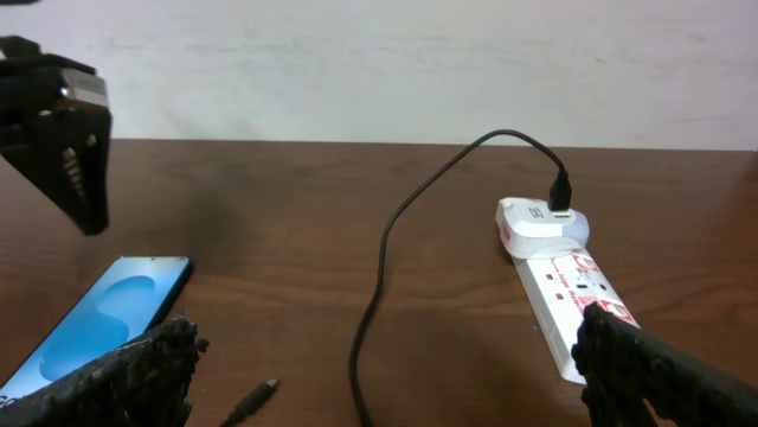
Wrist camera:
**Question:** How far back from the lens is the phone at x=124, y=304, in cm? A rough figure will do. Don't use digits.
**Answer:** Thirty-one centimetres.

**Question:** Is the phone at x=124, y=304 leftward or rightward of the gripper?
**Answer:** Left.

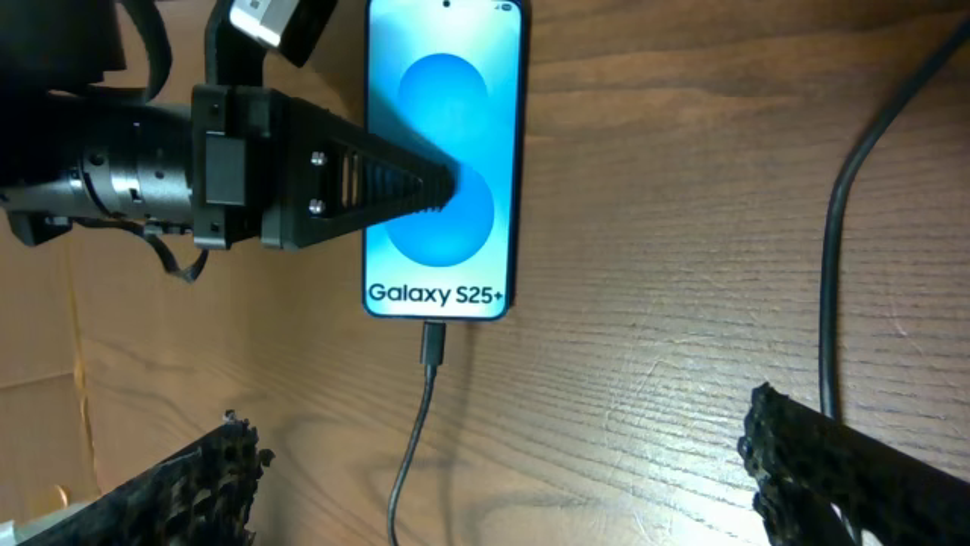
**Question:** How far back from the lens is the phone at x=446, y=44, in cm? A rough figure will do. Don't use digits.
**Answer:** Twenty-five centimetres.

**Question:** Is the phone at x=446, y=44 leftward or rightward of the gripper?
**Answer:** Left.

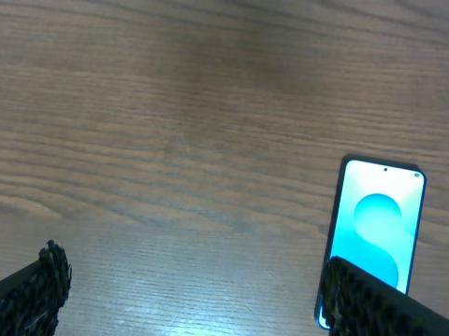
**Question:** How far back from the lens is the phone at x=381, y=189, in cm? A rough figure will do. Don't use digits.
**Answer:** Twenty-eight centimetres.

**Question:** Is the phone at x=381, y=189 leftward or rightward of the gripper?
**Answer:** Right.

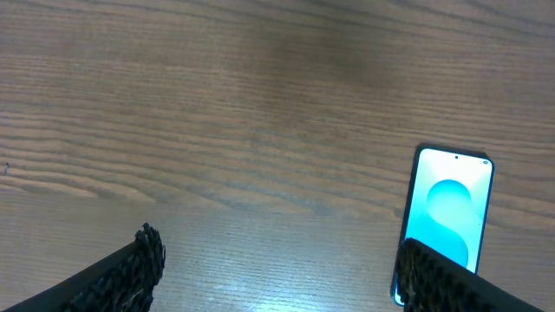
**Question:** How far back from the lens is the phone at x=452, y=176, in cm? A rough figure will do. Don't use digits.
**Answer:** Twenty-seven centimetres.

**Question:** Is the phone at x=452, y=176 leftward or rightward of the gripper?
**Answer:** Right.

